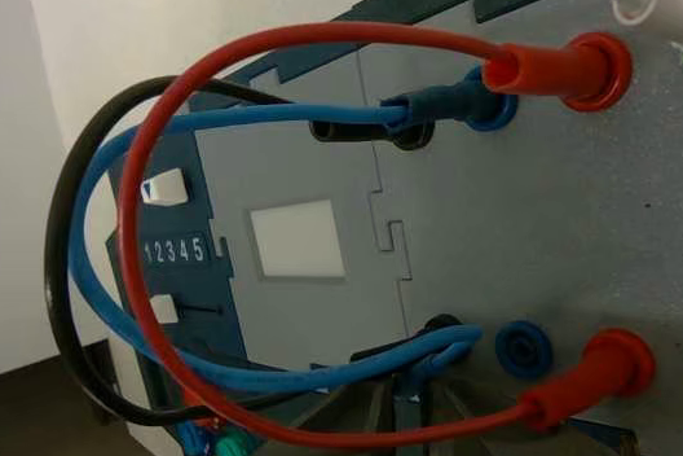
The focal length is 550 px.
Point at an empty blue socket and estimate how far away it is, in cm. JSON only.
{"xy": [524, 349], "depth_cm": 12.7}
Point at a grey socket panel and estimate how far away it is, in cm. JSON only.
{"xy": [661, 209], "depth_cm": 9.9}
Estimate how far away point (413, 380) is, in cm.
13.4
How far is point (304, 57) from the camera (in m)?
0.16
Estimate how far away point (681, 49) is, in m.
0.09
